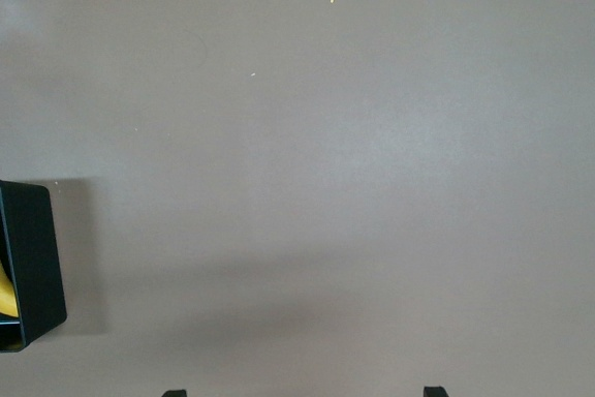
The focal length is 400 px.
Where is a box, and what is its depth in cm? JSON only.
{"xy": [31, 260], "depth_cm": 56.8}
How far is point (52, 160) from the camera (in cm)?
61.6
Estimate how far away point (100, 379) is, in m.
0.670
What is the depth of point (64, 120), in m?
0.607
